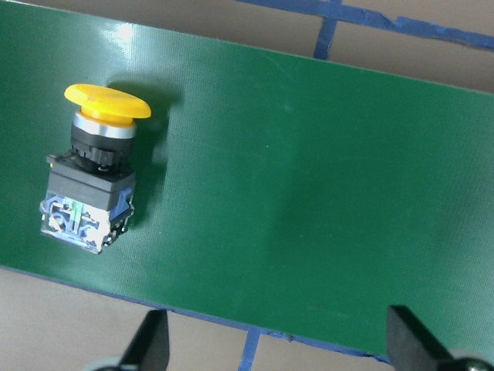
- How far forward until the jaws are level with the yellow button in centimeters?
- 2.1 centimeters in the pointing direction.
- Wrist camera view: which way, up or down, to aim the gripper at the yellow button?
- Needs to go up.
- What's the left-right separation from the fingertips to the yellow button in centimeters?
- It's 7.7 centimeters left.
